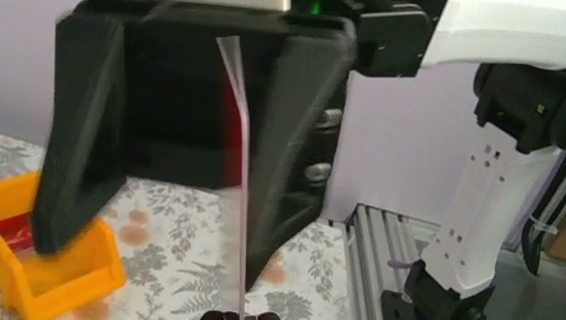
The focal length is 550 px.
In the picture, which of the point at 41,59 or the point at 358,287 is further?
the point at 41,59

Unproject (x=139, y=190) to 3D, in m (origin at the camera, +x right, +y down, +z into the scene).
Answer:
(-0.221, 0.047, 0.830)

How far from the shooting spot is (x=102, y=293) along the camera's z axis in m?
0.610

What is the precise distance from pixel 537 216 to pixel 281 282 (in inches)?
18.97

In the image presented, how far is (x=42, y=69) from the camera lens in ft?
2.819

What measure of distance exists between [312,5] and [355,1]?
0.068ft

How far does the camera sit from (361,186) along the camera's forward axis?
96.4 centimetres

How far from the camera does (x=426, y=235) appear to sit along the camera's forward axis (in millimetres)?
965

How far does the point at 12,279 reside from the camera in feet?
1.789

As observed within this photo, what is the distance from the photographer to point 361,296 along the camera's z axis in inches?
30.81

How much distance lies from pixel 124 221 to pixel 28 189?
0.468 ft

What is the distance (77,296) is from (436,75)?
602 millimetres

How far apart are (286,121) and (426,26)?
0.163 meters

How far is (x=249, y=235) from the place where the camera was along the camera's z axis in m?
0.141

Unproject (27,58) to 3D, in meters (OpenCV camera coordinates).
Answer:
(-0.414, -0.165, 0.851)

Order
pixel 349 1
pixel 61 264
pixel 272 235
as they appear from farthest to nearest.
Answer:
pixel 61 264, pixel 349 1, pixel 272 235

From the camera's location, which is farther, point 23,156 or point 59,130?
point 23,156

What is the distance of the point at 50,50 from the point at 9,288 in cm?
42.9

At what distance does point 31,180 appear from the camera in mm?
665

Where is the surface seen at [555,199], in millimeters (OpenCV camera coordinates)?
(441, 64, 943)

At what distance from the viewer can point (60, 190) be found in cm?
13.4

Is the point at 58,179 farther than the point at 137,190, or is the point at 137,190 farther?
the point at 137,190

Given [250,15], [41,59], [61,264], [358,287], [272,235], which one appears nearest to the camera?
[272,235]
